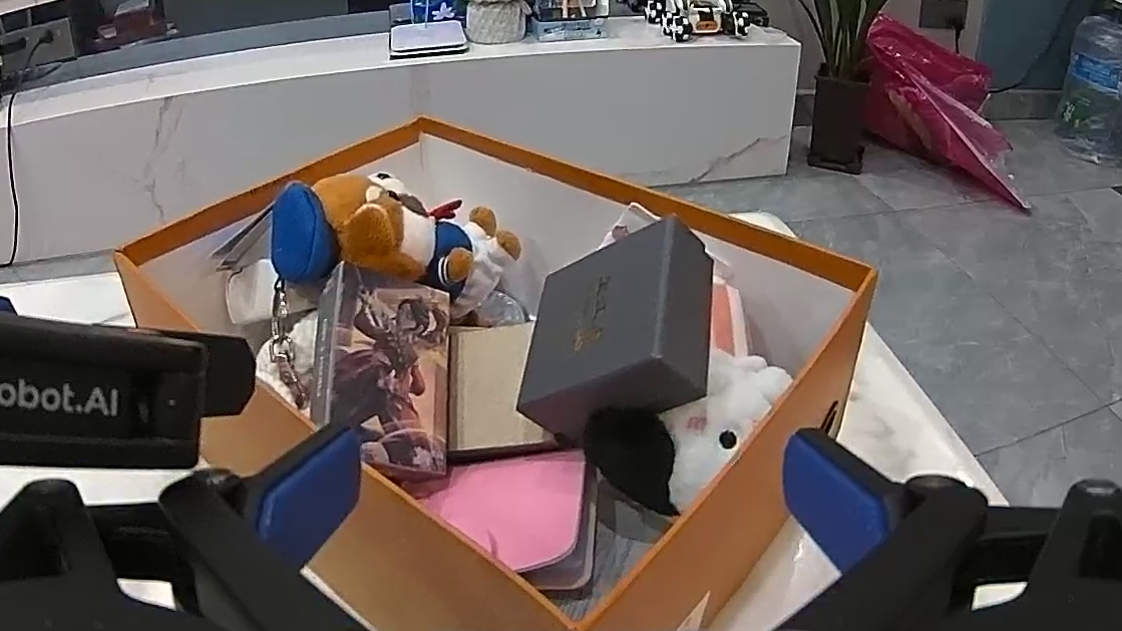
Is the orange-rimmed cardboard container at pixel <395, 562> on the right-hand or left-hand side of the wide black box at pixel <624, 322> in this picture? left
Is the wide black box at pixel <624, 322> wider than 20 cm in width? nope
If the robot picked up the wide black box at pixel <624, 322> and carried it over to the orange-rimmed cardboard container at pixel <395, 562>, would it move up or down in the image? down
